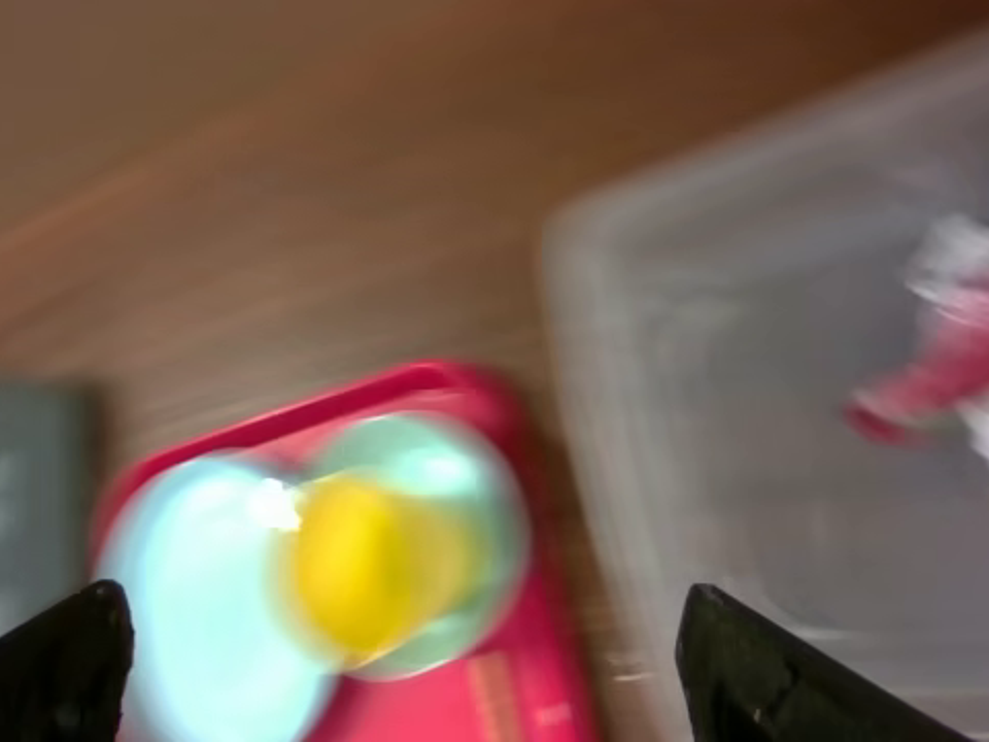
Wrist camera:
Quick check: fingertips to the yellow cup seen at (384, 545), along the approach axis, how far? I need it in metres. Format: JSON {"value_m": 0.141}
